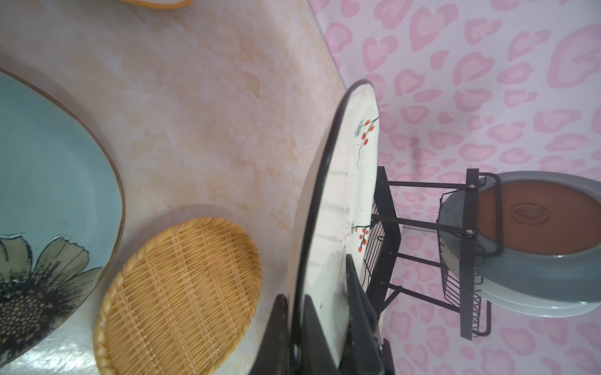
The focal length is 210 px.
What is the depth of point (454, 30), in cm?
37.6
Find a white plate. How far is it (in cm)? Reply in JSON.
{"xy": [318, 258], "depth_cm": 15.1}
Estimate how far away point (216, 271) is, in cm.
26.6
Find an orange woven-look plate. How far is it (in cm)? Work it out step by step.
Pixel: (178, 306)
Edges: (104, 296), (259, 296)
Size in the image = 259 - 104 = 155 px
Physical size ≈ 17.4 cm
Depth = focal length · physical size / size in the image = 210 · 17.4 / 155 = 23.6 cm
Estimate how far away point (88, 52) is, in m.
0.182
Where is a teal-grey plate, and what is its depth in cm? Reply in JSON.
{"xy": [61, 189], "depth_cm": 16.5}
